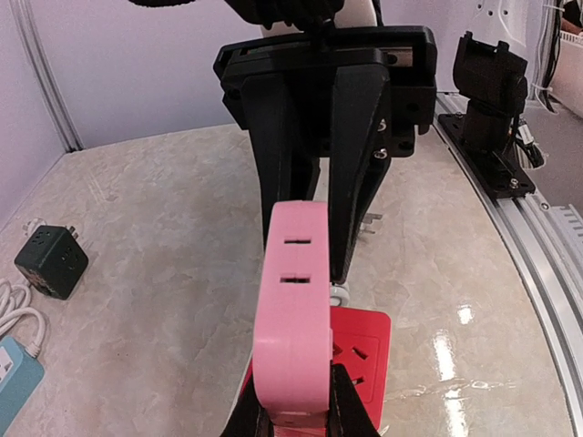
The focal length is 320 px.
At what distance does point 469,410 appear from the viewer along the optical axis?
0.168m

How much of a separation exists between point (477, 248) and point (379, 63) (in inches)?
9.15

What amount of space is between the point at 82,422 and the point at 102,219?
26.0 centimetres

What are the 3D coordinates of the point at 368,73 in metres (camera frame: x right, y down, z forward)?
(0.028, -0.053, 0.108)

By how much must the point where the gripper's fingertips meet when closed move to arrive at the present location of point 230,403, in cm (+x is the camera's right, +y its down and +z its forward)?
(-4.5, 7.8, 10.2)

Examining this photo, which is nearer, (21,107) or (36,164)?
(21,107)

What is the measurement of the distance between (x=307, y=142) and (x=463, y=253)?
0.203 metres

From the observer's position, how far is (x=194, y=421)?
0.613ft

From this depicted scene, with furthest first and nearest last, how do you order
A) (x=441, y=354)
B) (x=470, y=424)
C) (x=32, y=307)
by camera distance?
(x=32, y=307) → (x=441, y=354) → (x=470, y=424)

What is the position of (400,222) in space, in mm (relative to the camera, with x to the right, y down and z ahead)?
(107, 3, 308)

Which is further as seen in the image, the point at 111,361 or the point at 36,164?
the point at 36,164

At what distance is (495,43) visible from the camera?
0.274 meters

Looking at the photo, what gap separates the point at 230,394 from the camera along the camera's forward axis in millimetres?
201

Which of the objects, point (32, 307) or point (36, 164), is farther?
point (36, 164)

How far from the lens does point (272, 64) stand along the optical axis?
0.122m

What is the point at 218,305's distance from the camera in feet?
0.853

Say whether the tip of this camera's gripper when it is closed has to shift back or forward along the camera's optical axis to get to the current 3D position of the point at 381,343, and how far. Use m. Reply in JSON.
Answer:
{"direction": "forward", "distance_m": 0.036}

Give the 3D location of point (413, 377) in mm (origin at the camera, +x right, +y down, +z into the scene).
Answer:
(84, 110, 195)

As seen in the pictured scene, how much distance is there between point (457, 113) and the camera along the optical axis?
445 millimetres

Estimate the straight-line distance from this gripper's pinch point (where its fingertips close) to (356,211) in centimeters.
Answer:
6.9

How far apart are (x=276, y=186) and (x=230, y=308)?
17.1 centimetres

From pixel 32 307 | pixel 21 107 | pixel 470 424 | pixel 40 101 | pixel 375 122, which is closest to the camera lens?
pixel 375 122

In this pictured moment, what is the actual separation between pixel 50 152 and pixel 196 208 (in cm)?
47.1

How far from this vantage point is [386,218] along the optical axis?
1.030ft

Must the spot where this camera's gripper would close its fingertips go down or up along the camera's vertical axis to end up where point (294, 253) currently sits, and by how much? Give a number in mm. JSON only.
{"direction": "up", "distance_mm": 42}

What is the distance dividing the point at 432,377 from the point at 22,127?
0.745m

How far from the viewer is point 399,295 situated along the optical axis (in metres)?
0.247
